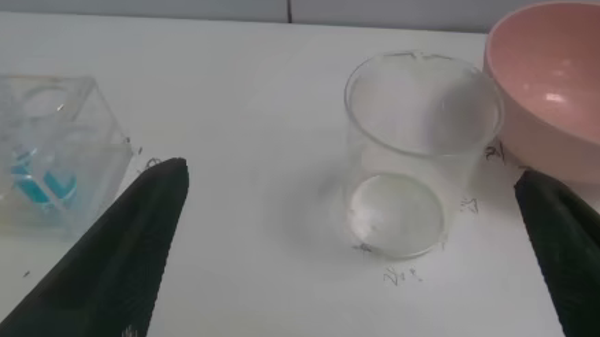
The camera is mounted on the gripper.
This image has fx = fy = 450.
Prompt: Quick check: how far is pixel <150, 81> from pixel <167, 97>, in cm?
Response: 2.9 centimeters.

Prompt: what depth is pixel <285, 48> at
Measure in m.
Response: 0.429 meters.

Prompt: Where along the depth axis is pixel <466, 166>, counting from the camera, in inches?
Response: 8.7 inches.

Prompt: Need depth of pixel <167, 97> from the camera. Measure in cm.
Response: 39.0 centimeters.

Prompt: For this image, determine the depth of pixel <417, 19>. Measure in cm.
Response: 43.3 centimeters.

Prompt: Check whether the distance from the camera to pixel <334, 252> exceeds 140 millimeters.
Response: Yes.

